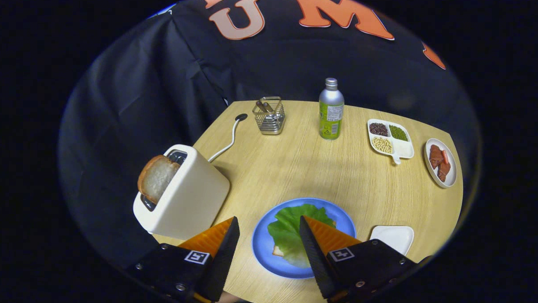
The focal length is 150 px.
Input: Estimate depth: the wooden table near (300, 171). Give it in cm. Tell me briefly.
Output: About 36.7 centimetres.
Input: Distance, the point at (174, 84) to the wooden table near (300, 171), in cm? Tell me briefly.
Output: About 95.3 centimetres.
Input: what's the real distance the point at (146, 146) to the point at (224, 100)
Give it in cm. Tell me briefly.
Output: The distance is about 64.7 centimetres.
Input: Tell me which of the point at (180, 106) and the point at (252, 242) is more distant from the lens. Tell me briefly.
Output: The point at (180, 106), by depth.
